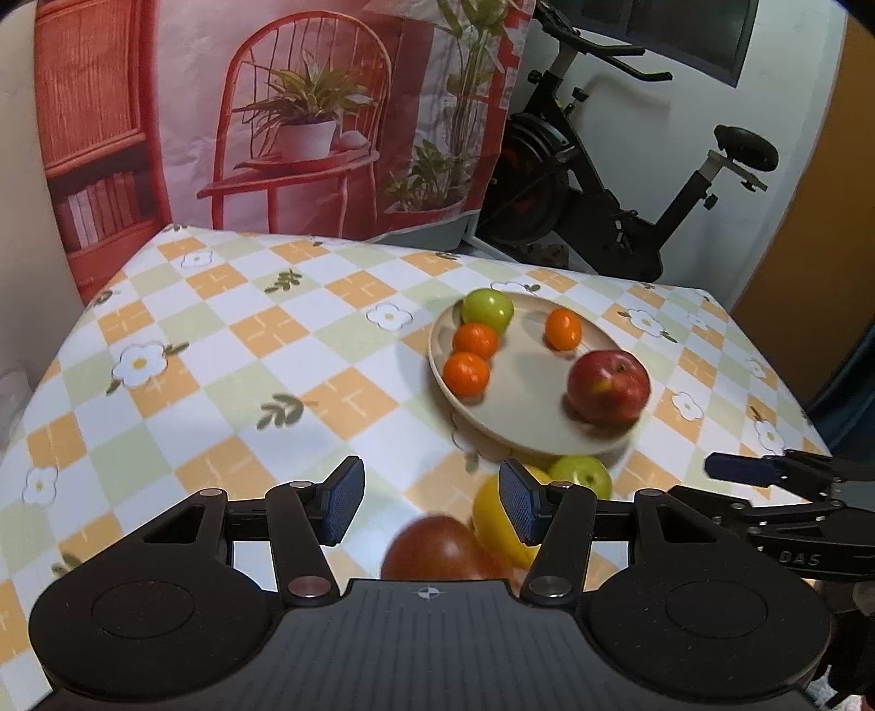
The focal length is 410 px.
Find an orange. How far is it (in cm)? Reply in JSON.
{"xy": [478, 339], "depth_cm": 33.3}
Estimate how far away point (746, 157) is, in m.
0.744
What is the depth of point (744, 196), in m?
1.016
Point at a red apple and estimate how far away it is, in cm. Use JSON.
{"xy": [608, 383], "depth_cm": 28.8}
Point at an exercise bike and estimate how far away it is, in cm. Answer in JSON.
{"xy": [530, 200], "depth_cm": 132.2}
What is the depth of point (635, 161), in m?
1.229
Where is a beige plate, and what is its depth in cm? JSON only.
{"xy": [524, 411], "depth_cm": 32.7}
